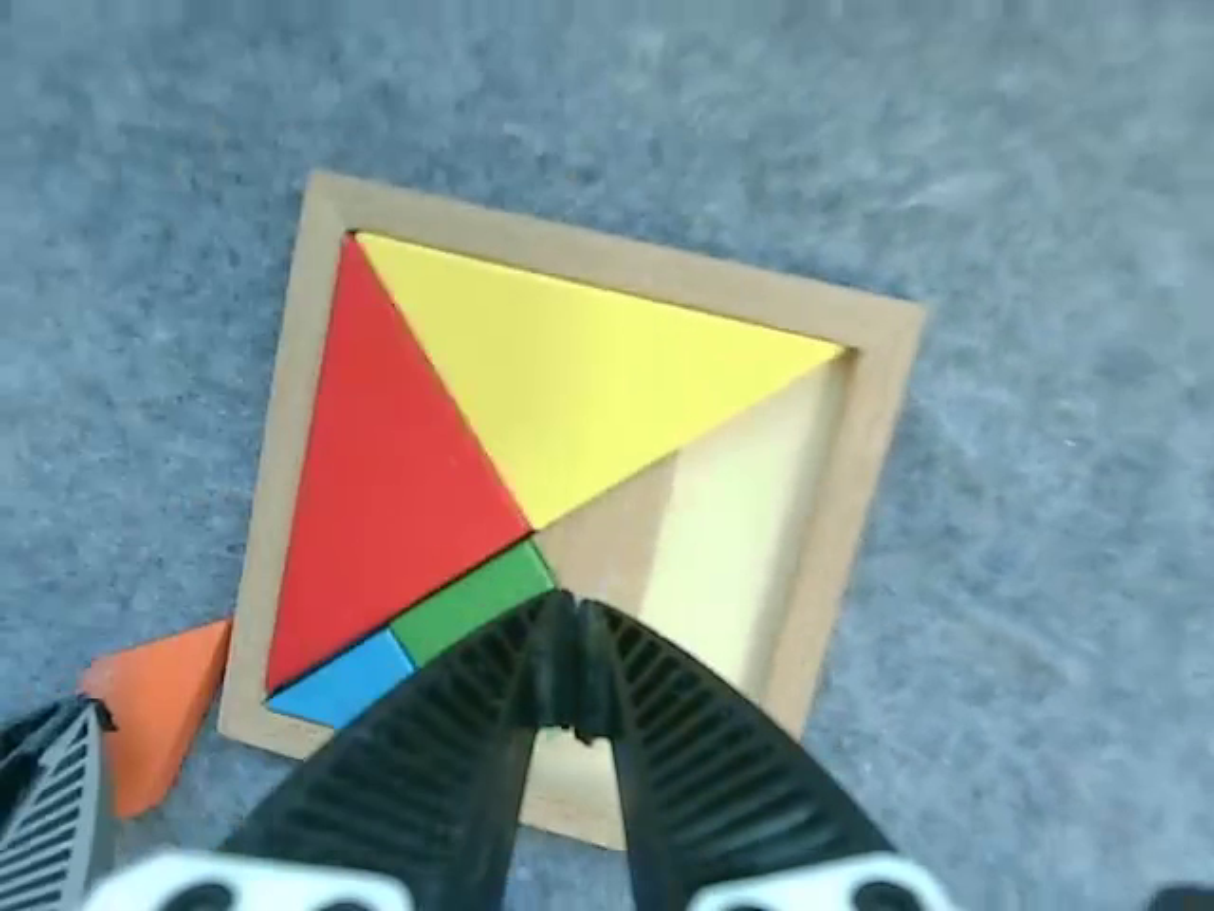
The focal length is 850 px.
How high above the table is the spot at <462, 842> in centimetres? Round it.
Its height is 10 cm.

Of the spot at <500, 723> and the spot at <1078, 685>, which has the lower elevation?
The spot at <1078, 685> is lower.

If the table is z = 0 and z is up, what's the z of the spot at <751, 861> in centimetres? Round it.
Its height is 9 cm.

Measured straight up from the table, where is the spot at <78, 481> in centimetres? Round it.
It's 0 cm up.

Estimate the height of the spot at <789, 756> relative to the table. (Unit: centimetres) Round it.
Its height is 8 cm.

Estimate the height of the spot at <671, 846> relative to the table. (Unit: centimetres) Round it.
Its height is 9 cm.

